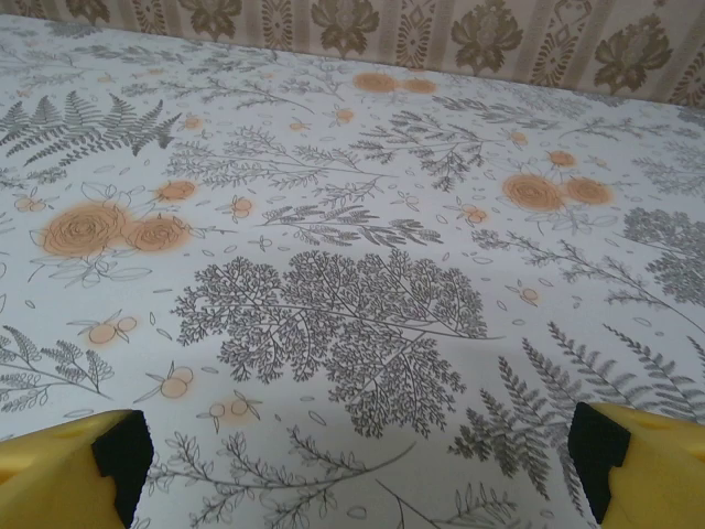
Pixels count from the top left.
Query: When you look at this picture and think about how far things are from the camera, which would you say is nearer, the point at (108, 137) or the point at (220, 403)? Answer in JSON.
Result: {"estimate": "point at (220, 403)"}
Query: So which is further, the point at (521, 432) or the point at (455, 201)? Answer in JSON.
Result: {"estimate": "point at (455, 201)"}
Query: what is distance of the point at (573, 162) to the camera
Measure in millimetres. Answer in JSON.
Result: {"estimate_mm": 323}
